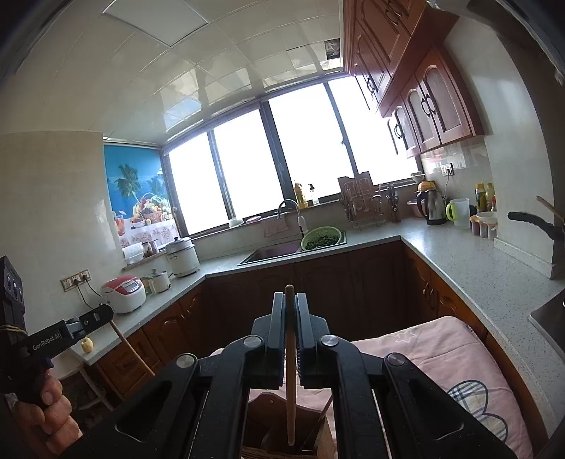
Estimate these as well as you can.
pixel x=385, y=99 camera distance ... 45.0 in
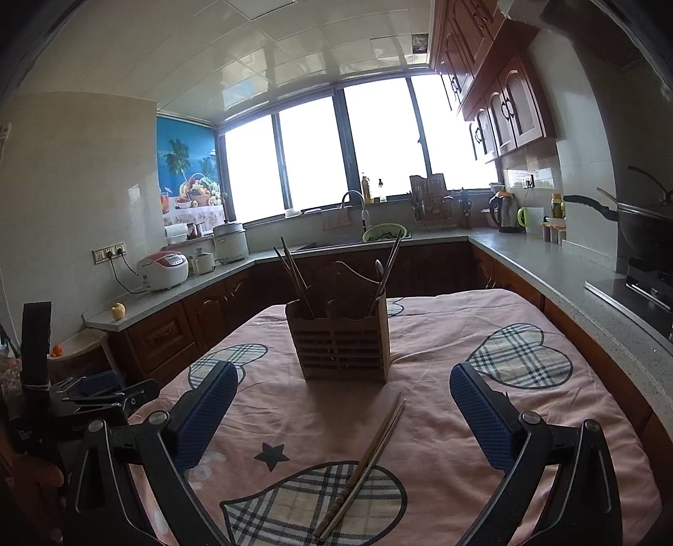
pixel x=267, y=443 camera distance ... 11.4 in
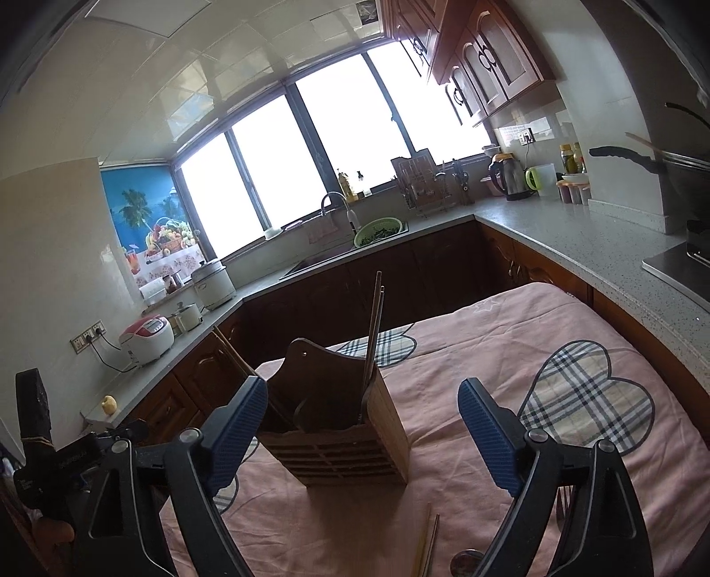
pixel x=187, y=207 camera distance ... 82.1 in
